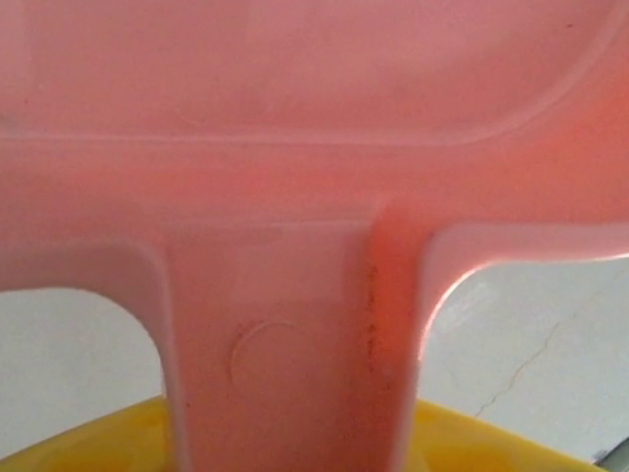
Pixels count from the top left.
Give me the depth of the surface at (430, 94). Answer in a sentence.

The surface at (430, 94) is at a depth of 8.9 cm.

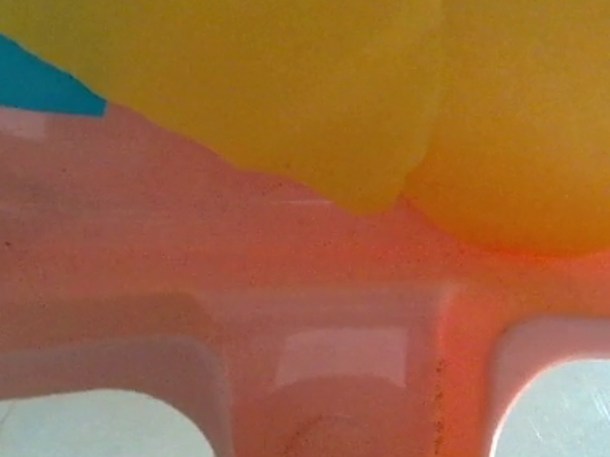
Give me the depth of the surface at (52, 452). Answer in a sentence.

The surface at (52, 452) is at a depth of 11.1 cm.

